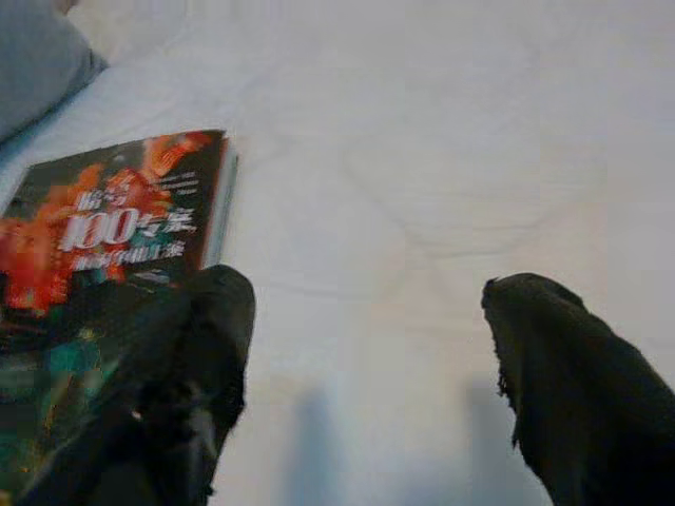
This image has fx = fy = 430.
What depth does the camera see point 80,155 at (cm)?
29.3 cm

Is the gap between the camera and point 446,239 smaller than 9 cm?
no

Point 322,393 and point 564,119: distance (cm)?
21.5 cm

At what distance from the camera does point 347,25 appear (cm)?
36.8 cm

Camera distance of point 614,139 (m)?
0.242 m

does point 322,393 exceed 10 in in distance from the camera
no

